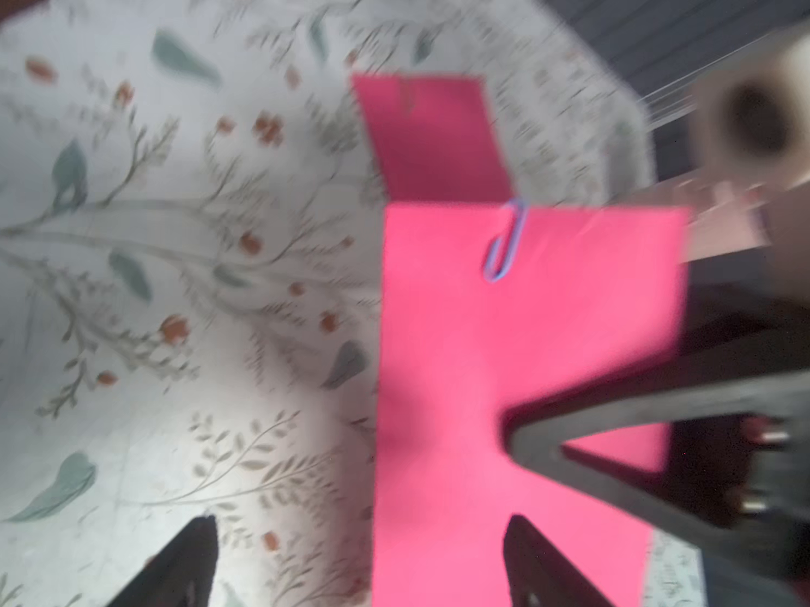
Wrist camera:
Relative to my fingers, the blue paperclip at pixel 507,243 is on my right.
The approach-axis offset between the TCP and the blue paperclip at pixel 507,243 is 0.042 meters.
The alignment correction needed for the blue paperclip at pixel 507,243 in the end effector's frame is 0.043 meters to the right and 0.060 meters up.
